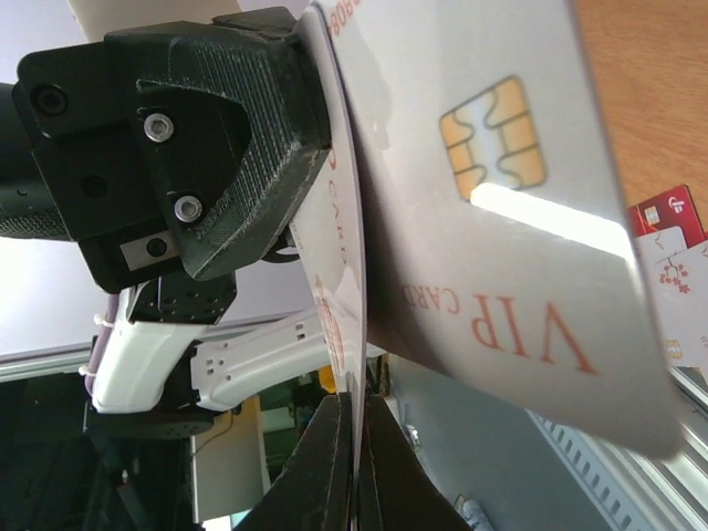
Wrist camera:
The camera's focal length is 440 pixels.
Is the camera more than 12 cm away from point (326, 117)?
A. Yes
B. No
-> B
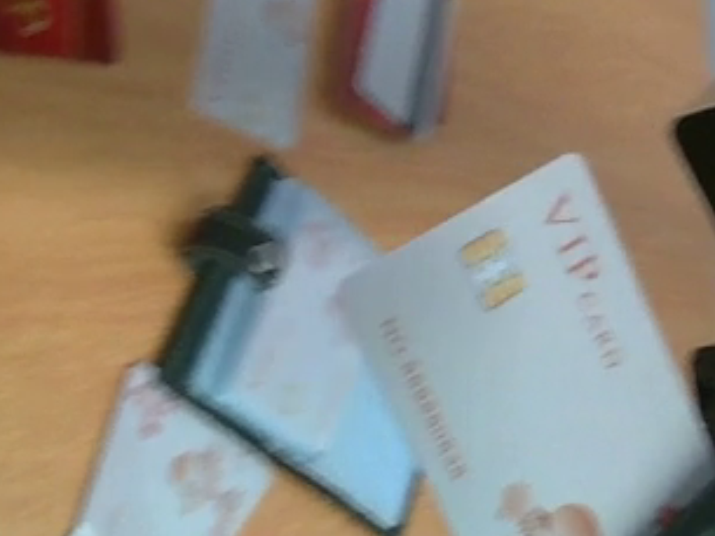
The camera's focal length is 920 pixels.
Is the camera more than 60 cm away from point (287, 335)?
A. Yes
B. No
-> B
